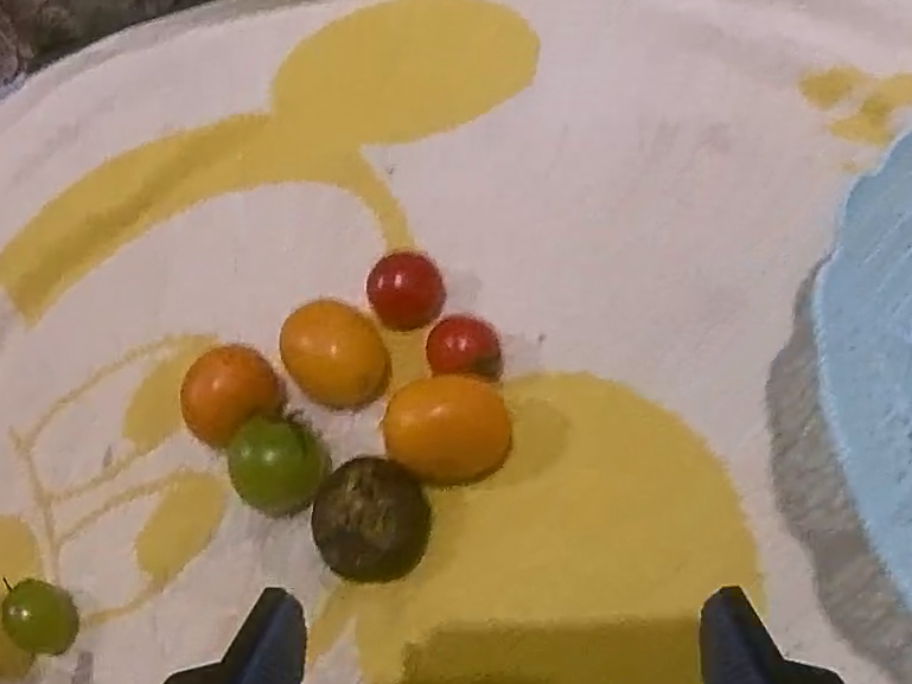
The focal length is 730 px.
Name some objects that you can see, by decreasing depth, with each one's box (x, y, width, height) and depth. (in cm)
1. red cherry tomato: [366, 251, 80, 80], 26.5 cm
2. orange tomato: [279, 299, 111, 110], 25.2 cm
3. red cherry tomato: [426, 314, 76, 67], 24.9 cm
4. orange tomato: [180, 344, 105, 104], 24.7 cm
5. green tomato: [227, 416, 103, 100], 23.8 cm
6. green tomato: [1, 578, 78, 76], 23.4 cm
7. orange tomato: [382, 376, 129, 108], 22.8 cm

